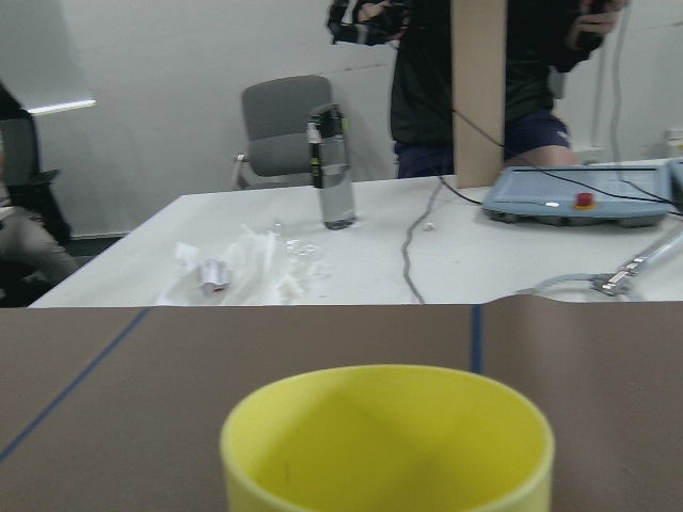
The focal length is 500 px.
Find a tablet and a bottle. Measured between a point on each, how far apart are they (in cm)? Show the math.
Tablet: pixel (582, 196), depth ≈ 84.6 cm
Bottle: pixel (336, 172), depth ≈ 96.5 cm
Difference across the image ≈ 42.4 cm
Depth difference = 96.5 − 84.6 = 11.9 cm
Distance = √(difference across the image² + depth difference²) = √(42.4² + 11.9²) = 44.0 cm
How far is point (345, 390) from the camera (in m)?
0.152
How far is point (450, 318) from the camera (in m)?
0.514
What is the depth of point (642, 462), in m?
0.336
